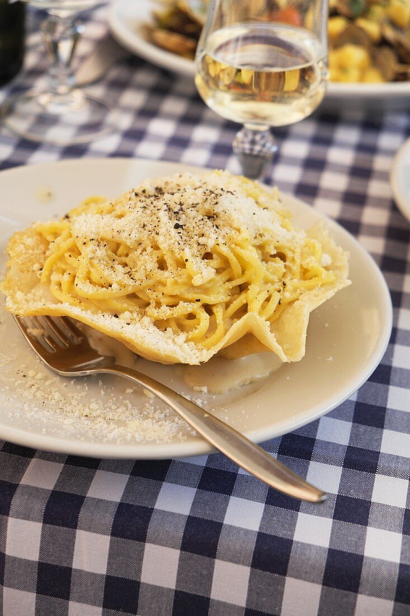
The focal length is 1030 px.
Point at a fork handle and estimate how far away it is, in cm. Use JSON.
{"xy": [227, 439], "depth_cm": 46.4}
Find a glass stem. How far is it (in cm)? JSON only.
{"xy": [61, 61], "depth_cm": 80.5}
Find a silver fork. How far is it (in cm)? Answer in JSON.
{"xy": [216, 432], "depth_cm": 46.7}
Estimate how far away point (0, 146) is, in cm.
74.7
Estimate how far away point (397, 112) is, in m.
0.83
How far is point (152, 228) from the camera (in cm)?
52.8
